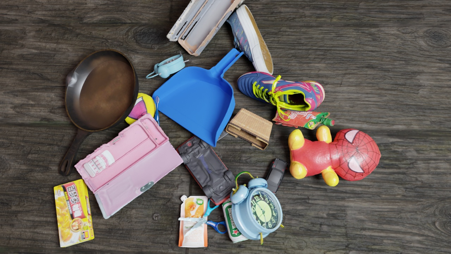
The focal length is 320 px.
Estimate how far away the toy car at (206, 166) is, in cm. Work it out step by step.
Edge pixels: (187, 140), (228, 197)
True size parallel to the image plane ≈ 17.6 cm
Apparent size = √((228 − 187)² + (197 − 140)²) = 70 px
Distance = focal length × true size / apparent size = 320 × 17.6 / 70 = 80.5 cm
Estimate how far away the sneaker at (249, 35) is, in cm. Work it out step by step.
Edge pixels: (240, 5), (272, 74)
True size parallel to the image plane ≈ 21.6 cm
Apparent size = √((272 − 240)² + (74 − 5)²) = 76 px
Distance = focal length × true size / apparent size = 320 × 21.6 / 76 = 90.9 cm
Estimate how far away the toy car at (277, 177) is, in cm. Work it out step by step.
Edge pixels: (281, 160), (269, 190)
True size parallel to the image plane ≈ 8.1 cm
Apparent size = √((281 − 269)² + (190 − 160)²) = 32 px
Distance = focal length × true size / apparent size = 320 × 8.1 / 32 = 81.0 cm
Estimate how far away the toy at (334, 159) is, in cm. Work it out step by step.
Edge pixels: (290, 155), (380, 155)
True size parallel to the image plane ≈ 22.1 cm
Apparent size = 380 − 290 = 90 px
Distance = focal length × true size / apparent size = 320 × 22.1 / 90 = 78.6 cm
